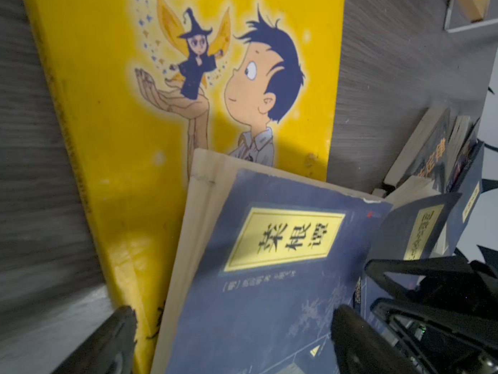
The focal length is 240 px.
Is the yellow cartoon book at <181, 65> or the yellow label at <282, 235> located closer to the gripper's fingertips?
yellow label
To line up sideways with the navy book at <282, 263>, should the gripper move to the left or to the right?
right
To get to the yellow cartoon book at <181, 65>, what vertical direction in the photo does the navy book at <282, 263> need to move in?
up
